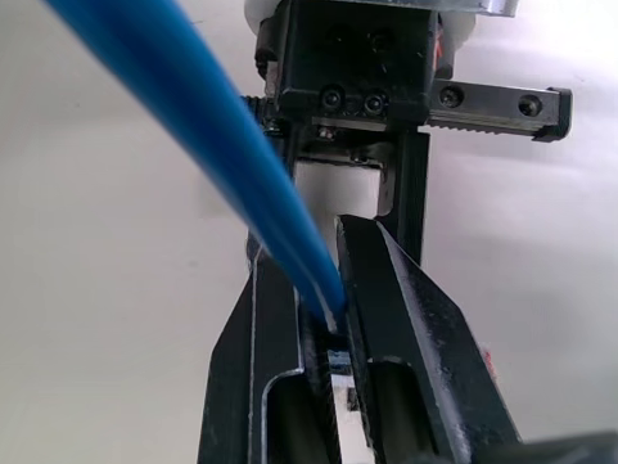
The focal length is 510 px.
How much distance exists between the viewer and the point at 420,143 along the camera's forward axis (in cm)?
12.6

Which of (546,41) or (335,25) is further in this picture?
(546,41)

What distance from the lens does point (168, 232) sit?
166 mm

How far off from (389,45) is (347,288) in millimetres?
64

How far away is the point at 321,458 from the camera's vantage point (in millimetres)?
60

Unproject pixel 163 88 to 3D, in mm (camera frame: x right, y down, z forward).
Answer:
(-12, -12, 42)

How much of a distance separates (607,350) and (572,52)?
0.115 m

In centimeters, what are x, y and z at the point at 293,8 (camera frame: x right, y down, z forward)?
(-0.3, -5.0, 11.1)

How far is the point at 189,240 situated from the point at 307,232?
0.114 m

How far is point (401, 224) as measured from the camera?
127 mm

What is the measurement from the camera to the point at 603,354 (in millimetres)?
160

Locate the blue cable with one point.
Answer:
(168, 103)

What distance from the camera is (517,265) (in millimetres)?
166

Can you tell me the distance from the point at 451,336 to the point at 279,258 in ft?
0.083

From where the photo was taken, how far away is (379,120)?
0.116 m

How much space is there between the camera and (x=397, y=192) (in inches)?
4.97

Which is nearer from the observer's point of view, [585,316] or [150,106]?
[150,106]

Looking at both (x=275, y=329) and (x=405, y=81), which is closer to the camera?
(x=275, y=329)
